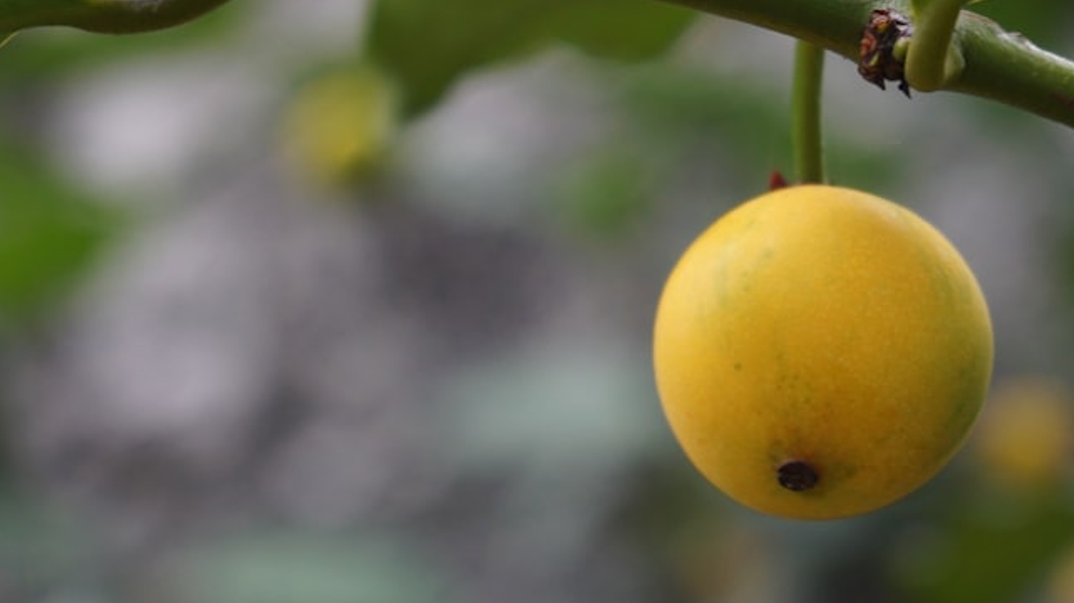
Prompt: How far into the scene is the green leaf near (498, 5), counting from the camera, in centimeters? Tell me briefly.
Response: I'd estimate 9.2 cm.

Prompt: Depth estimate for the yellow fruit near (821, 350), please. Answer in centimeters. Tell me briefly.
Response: About 6.8 cm from the camera.

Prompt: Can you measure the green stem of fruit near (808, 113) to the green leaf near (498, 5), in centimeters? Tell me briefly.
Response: Roughly 2.0 cm in a straight line.

